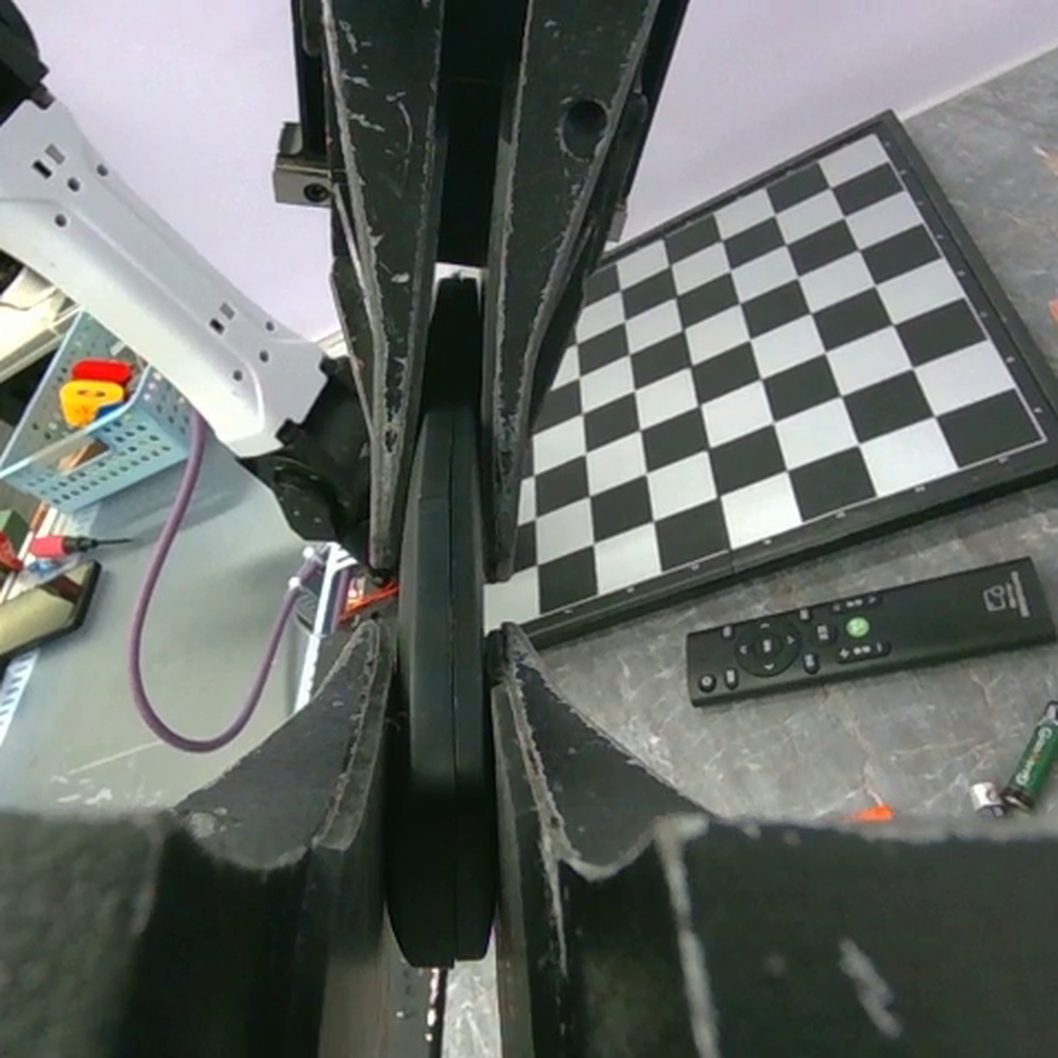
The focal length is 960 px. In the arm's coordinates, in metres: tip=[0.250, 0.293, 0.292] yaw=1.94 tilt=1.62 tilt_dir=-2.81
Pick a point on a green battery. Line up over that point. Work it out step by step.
Green battery: at (1052, 732)
Going straight down, the gripper lands at: (877, 1055)
Error right in the image ≈ 0.094 m
Error up in the image ≈ 0.093 m
Image right, in the arm's axes = (cos(yaw), sin(yaw)) = (cos(1.94), sin(1.94)) = (-0.361, 0.933)
Image up, in the arm's axes = (-sin(yaw), cos(yaw)) = (-0.933, -0.361)
Move = error right × image right + error up × image up = 0.094 × (-0.361, 0.933) + 0.093 × (-0.933, -0.361) = (-0.121, 0.054) m
Target = tip + move = (0.250, 0.293) + (-0.121, 0.054) = (0.129, 0.347) m
Length of the move = √((-0.121)² + 0.054²) = 0.133 m
Already lined up (within 0.02 m)? 0.133 ≥ 0.02, so no
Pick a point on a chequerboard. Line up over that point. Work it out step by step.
Chequerboard: at (805, 397)
Going straight down, the gripper lands at: (877, 1055)
Error right in the image ≈ 0.057 m, after correcting for the viewing angle (in raw pixels, the point is left of the landing spot)
Error up in the image ≈ 0.299 m
Image right, in the arm's axes = (cos(yaw), sin(yaw)) = (cos(1.94), sin(1.94)) = (-0.361, 0.933)
Image up, in the arm's axes = (-sin(yaw), cos(yaw)) = (-0.933, -0.361)
Move = error right × image right + error up × image up = 0.057 × (-0.361, 0.933) + 0.299 × (-0.933, -0.361) = (-0.300, -0.055) m
Target = tip + move = (0.250, 0.293) + (-0.300, -0.055) = (-0.050, 0.238) m
Length of the move = √((-0.300)² + (-0.055)²) = 0.305 m
Already lined up (within 0.02 m)? 0.305 ≥ 0.02, so no
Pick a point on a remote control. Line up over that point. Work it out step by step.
Remote control: at (968, 616)
Going straight down, the gripper lands at: (877, 1055)
Error right in the image ≈ 0.085 m
Error up in the image ≈ 0.150 m
Image right, in the arm's axes = (cos(yaw), sin(yaw)) = (cos(1.94), sin(1.94)) = (-0.361, 0.933)
Image up, in the arm's axes = (-sin(yaw), cos(yaw)) = (-0.933, -0.361)
Move = error right × image right + error up × image up = 0.085 × (-0.361, 0.933) + 0.150 × (-0.933, -0.361) = (-0.171, 0.025) m
Target = tip + move = (0.250, 0.293) + (-0.171, 0.025) = (0.079, 0.318) m
Length of the move = √((-0.171)² + 0.025²) = 0.173 m
Already lined up (within 0.02 m)? 0.173 ≥ 0.02, so no
